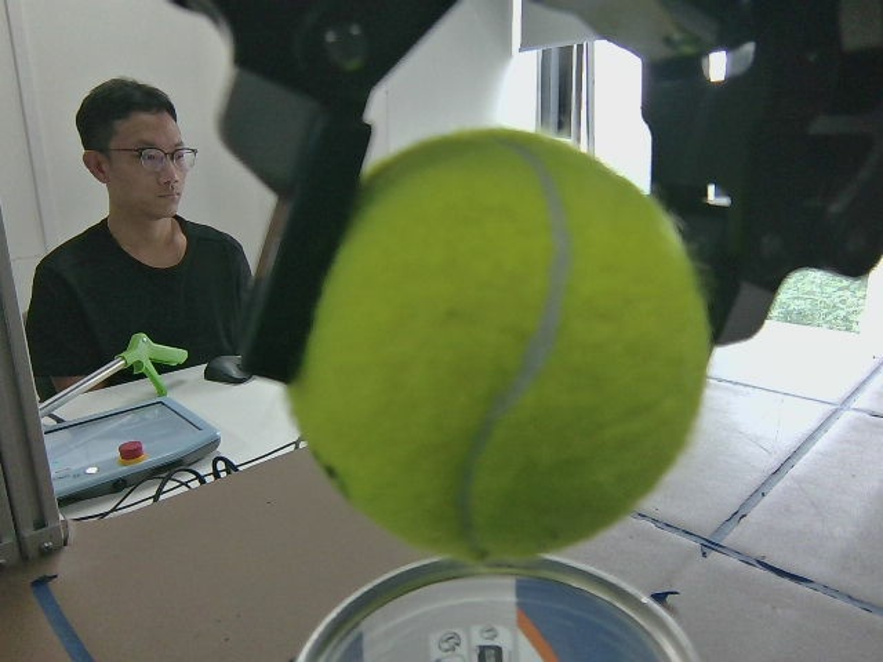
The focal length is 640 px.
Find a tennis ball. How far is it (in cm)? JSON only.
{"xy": [494, 392], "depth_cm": 11.3}
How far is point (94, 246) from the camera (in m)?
1.271
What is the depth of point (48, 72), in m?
2.080
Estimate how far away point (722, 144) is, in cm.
14.4
